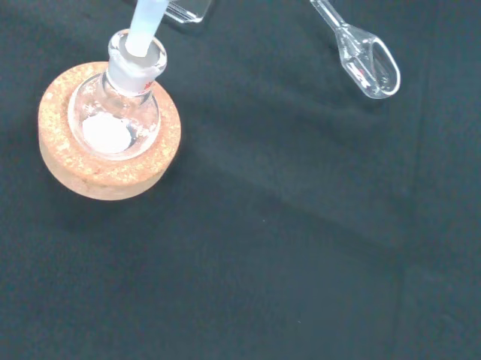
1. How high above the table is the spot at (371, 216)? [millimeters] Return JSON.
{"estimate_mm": 0}
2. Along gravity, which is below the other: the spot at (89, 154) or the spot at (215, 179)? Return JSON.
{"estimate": "spot at (215, 179)"}
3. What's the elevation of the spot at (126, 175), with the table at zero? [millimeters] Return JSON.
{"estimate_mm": 28}
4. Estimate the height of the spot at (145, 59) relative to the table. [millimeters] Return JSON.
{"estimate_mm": 94}
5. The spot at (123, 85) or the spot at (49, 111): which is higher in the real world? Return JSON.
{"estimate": "spot at (123, 85)"}
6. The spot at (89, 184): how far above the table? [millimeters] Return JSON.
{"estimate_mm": 21}
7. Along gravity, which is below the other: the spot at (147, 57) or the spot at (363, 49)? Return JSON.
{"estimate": "spot at (363, 49)"}
